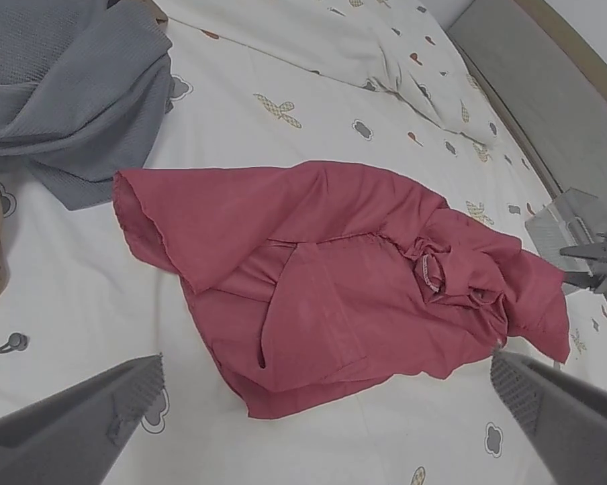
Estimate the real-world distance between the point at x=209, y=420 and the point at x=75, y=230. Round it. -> about 20 centimeters
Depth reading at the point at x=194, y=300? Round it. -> about 31 centimeters
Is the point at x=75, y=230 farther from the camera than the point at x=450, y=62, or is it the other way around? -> the point at x=450, y=62
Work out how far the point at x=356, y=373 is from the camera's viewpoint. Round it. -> about 35 centimeters
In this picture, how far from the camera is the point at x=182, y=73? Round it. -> about 43 centimeters
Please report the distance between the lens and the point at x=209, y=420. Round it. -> about 27 centimeters
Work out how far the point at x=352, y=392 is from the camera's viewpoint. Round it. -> about 35 centimeters
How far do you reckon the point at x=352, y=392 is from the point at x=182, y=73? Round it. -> about 45 centimeters
